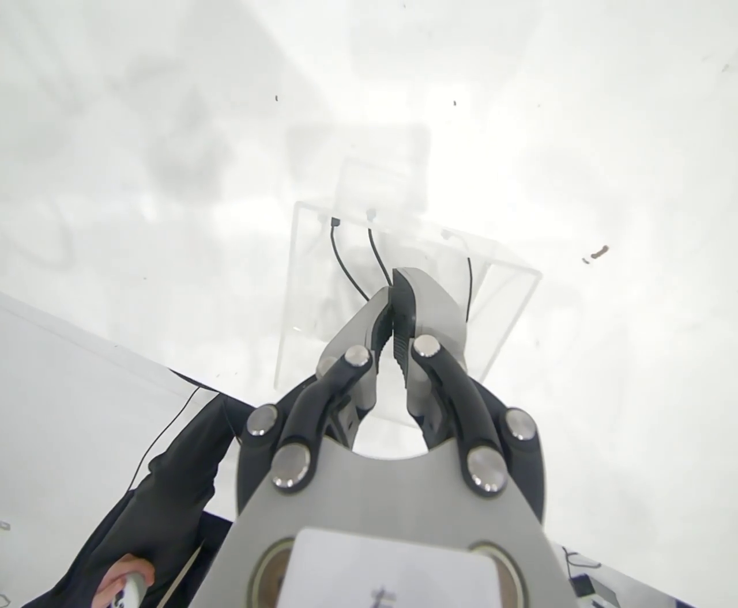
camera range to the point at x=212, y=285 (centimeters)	15.6
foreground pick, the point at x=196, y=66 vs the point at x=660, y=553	point at x=196, y=66
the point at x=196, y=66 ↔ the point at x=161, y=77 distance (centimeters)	1.9
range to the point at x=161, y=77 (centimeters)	11.7
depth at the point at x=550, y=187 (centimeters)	11.9
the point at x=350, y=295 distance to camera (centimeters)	15.0
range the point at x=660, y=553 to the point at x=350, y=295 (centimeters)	34.9
